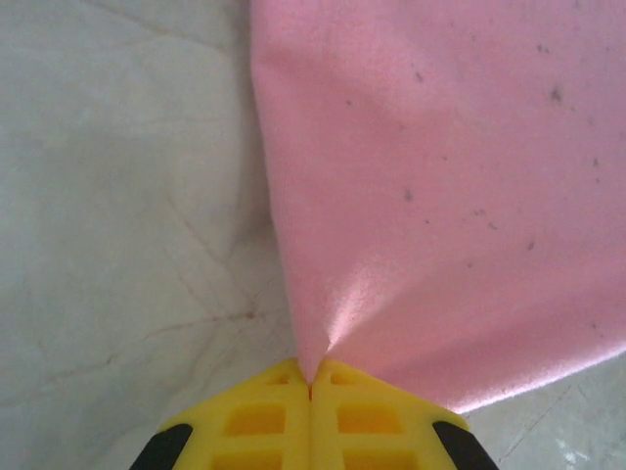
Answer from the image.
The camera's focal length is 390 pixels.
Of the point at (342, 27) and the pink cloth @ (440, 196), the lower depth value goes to the point at (342, 27).
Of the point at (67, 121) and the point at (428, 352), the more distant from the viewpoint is the point at (428, 352).
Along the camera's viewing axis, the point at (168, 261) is 0.09 m out.
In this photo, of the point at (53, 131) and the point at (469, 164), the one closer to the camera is the point at (53, 131).
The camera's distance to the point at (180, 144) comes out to 0.09 m.
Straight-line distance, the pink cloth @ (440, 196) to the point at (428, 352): 0.05 m.
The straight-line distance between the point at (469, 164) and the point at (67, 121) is 0.11 m.
